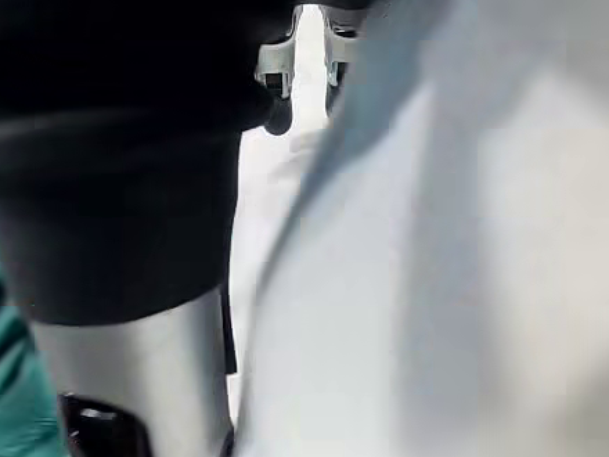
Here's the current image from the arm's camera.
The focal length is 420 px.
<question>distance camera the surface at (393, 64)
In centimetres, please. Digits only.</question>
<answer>6.9</answer>
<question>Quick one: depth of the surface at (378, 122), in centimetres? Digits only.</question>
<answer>6.6</answer>
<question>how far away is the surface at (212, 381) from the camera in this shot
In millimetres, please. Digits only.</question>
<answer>61</answer>
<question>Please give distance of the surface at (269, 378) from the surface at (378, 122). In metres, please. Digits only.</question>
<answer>0.045</answer>
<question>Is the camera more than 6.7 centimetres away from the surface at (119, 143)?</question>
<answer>No.</answer>
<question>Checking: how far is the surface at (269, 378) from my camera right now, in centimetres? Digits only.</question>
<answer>6.8</answer>
